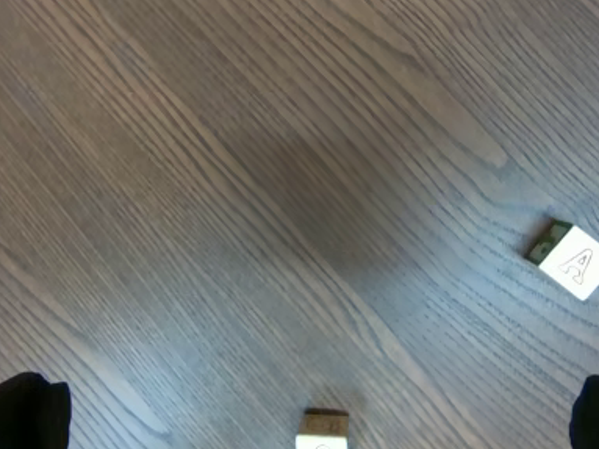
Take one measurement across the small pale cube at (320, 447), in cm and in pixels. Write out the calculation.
Actual span ≈ 3.0 cm
Opposite edges: (296, 447), (346, 448)
Span in the image = √((346 − 296)² + (448 − 447)²) = 50 px
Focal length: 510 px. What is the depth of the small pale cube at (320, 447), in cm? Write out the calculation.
Depth = focal length × actual span ÷ span in the image = 510 × 3.0 ÷ 50 = 30.6 cm
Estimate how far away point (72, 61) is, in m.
0.338
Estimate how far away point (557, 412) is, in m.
0.310
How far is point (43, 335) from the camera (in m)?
0.358
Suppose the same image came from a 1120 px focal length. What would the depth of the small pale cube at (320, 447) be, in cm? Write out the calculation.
Depth = focal length × actual span ÷ span in the image = 1120 × 3.0 ÷ 50 = 67.2 cm
